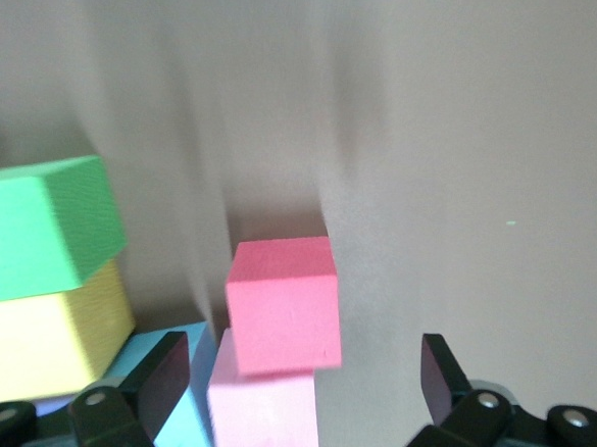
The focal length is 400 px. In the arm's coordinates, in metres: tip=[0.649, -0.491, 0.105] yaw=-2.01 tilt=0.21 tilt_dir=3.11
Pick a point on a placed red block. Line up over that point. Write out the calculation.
Placed red block: pixel (283, 305)
Going straight down, the gripper lands at: (303, 312)
Error right in the picture ~ -0.009 m
Error up in the picture ~ 0.005 m
Picture right, in the arm's axes = (cos(yaw), sin(yaw)) = (cos(-2.01), sin(-2.01)) = (-0.425, -0.905)
Picture up, in the arm's axes = (-sin(yaw), cos(yaw)) = (0.905, -0.425)
Move = error right * picture right + error up * picture up = -0.009 * (-0.425, -0.905) + 0.005 * (0.905, -0.425) = (0.008, 0.006) m
Goal = tip + move = (0.649, -0.491) + (0.008, 0.006) = (0.657, -0.485) m
Length of the move = sqrt(0.008**2 + 0.006**2) = 0.010 m
Lined up to begin with (within 0.02 m)? 0.010 < 0.02, so yes
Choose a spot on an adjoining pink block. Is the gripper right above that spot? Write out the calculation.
Adjoining pink block: pixel (263, 407)
Going straight down, the gripper lands at: (303, 312)
Error right in the picture ~ -0.023 m
Error up in the picture ~ -0.058 m
Picture right, in the arm's axes = (cos(yaw), sin(yaw)) = (cos(-2.01), sin(-2.01)) = (-0.425, -0.905)
Picture up, in the arm's axes = (-sin(yaw), cos(yaw)) = (0.905, -0.425)
Move = error right * picture right + error up * picture up = -0.023 * (-0.425, -0.905) + (-0.058) * (0.905, -0.425) = (-0.043, 0.045) m
Goal = tip + move = (0.649, -0.491) + (-0.043, 0.045) = (0.606, -0.446) m
Length of the move = sqrt((-0.043)**2 + 0.045**2) = 0.062 m
Lined up (within 0.02 m)? 0.062 >= 0.02, so no
